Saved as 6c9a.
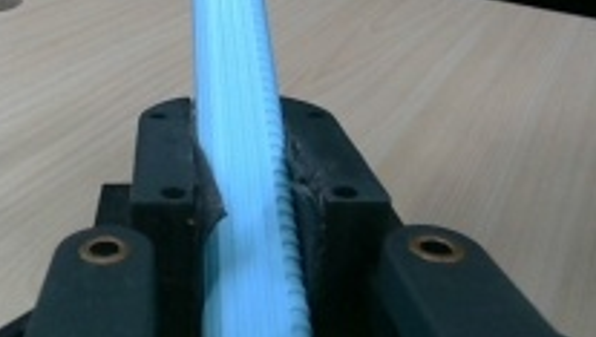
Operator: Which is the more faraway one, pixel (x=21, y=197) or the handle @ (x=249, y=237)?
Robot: pixel (x=21, y=197)
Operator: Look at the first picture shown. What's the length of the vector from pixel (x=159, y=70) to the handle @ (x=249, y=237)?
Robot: 31.0 cm
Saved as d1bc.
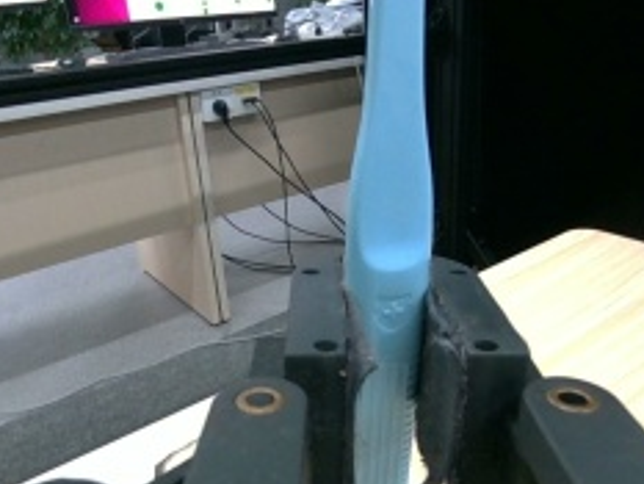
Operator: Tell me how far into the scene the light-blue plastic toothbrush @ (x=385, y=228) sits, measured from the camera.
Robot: 8.7 cm
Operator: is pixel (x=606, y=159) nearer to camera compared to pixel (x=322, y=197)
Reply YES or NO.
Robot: YES
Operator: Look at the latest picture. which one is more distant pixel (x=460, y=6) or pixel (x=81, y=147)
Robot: pixel (x=81, y=147)
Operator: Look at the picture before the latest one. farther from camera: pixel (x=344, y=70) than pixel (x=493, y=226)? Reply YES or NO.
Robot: YES
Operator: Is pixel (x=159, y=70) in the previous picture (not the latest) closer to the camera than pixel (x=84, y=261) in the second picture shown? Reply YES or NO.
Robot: YES
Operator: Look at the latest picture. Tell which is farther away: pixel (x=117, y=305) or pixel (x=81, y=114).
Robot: pixel (x=117, y=305)
